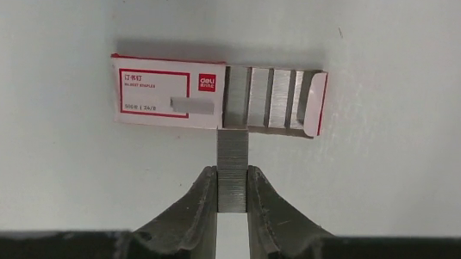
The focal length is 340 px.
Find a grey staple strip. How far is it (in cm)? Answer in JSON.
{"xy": [233, 141], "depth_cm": 15.0}
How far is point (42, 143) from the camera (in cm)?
22.1
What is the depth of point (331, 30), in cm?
18.9
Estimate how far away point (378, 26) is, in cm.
18.6
